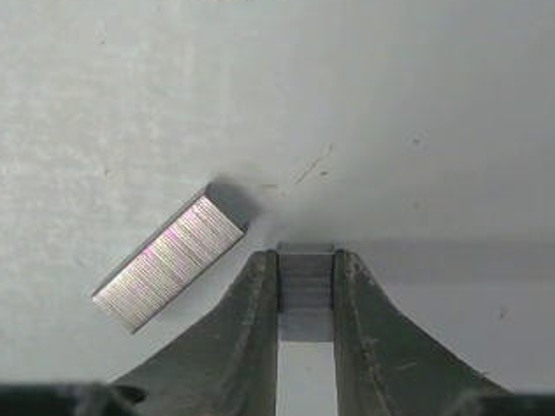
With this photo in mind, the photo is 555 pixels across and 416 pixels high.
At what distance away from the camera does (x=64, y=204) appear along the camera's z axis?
0.15 meters

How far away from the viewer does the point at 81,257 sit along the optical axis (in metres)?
0.16

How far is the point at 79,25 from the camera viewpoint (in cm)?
13.9

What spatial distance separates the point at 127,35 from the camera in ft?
0.46

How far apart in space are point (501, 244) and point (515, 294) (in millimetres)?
13

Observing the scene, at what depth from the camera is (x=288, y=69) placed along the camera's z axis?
0.14 meters

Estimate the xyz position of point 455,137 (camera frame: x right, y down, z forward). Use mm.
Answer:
(37, -15, 141)

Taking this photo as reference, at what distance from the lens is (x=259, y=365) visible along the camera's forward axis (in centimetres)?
9.0

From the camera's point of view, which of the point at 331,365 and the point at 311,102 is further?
the point at 331,365

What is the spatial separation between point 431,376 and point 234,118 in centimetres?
7.8

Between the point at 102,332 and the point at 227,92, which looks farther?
the point at 102,332

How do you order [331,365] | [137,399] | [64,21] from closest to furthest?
1. [137,399]
2. [64,21]
3. [331,365]

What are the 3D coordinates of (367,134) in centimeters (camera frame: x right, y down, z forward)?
(1.9, -1.5, 14.2)

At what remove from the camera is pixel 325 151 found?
0.473 feet

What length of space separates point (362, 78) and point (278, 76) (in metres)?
0.02

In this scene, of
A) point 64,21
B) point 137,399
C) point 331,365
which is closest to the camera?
point 137,399

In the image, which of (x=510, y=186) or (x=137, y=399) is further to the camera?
(x=510, y=186)

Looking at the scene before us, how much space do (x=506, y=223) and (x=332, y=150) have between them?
4.1 centimetres

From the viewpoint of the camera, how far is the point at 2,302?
0.16 m

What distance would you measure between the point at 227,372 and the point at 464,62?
8.4cm

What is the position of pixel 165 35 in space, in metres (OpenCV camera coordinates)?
(-0.022, -0.035, 0.138)

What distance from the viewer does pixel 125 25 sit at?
13.8 centimetres
